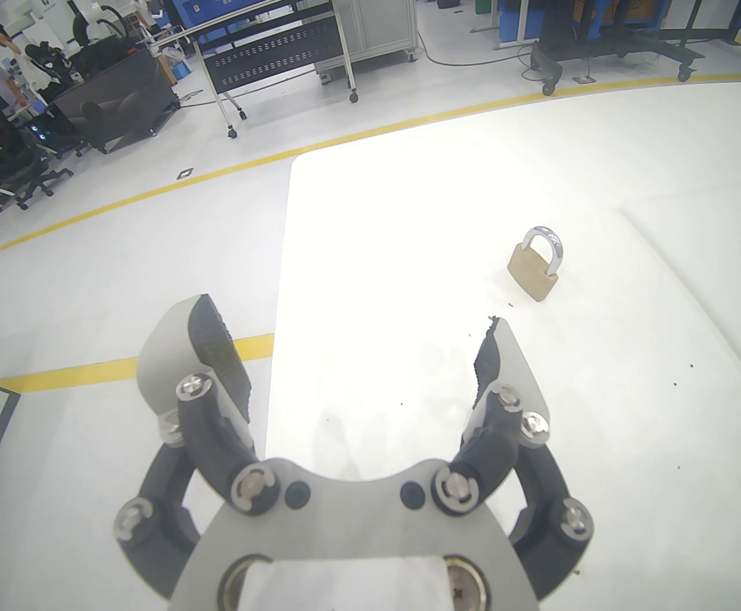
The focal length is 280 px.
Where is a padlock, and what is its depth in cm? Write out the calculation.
Pixel: (528, 268)
Edges: (518, 244), (558, 277)
Size in the image = sqrt((558 - 518)^2 + (277 - 244)^2) = 52 px
Actual size: about 4.3 cm
Depth = focal length * actual size / size in the image = 280 * 4.3 / 52 = 23.2 cm
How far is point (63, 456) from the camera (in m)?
1.00
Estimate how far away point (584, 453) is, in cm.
18.1
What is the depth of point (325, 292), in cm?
30.4
